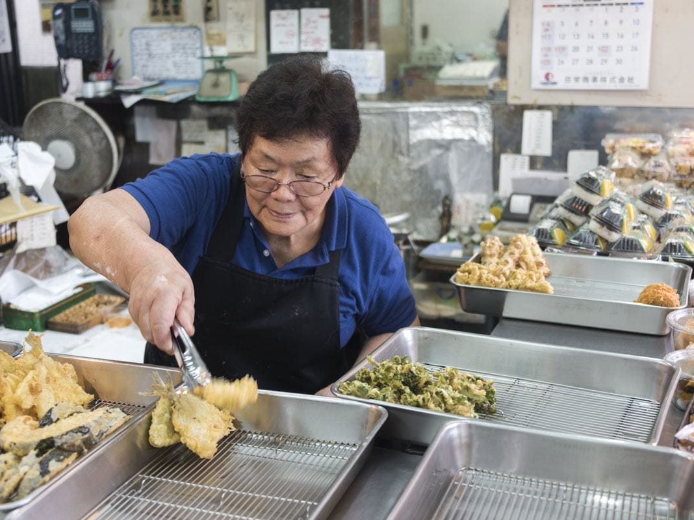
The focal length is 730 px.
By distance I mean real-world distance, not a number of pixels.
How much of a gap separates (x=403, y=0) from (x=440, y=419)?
3506 mm

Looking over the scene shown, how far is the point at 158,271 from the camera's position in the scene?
1.58 m

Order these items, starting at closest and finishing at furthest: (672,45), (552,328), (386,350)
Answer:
(386,350) → (552,328) → (672,45)

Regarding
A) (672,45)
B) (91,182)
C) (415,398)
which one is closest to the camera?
(415,398)

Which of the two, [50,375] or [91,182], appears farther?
[91,182]

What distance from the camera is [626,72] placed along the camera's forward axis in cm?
406

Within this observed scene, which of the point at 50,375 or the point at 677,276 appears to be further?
the point at 677,276

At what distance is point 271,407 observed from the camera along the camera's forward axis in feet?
5.25

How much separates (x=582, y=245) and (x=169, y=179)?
5.21ft

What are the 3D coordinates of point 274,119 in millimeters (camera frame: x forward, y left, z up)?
(1879, 186, 361)

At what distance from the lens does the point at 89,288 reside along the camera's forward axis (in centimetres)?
446

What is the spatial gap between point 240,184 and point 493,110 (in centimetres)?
259

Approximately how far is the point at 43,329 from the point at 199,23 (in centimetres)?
231

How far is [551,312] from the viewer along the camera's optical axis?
7.79 feet

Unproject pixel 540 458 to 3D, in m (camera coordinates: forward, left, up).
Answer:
(1.42, -0.38, -0.39)

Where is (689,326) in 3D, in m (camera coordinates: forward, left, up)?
(2.05, -0.96, -0.19)

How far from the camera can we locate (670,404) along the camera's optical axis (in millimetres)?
1649

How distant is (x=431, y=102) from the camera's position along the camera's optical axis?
4597mm

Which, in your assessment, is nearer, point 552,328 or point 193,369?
point 193,369

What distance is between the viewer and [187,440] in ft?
4.85

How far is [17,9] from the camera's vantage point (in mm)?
5407

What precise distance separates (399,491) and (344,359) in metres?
1.02

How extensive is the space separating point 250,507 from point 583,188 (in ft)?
7.29
